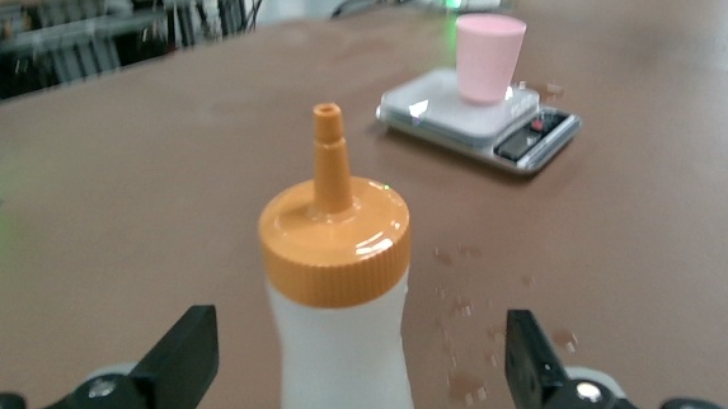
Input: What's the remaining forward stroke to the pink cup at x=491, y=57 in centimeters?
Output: About 36.9 centimetres.
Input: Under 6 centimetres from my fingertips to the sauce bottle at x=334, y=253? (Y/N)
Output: Y.
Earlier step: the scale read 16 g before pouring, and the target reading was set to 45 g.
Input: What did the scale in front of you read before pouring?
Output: The scale read 16 g before pouring.
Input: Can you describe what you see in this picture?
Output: A white squeeze bottle with an orange nozzle cap stands between your gripper fingers on a brown table with drops of liquid on it, with a pink cup on a small digital scale behind.
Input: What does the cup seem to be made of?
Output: The cup seems to be made of plastic.
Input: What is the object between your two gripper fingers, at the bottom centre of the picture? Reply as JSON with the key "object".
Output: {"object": "squeeze bottle"}
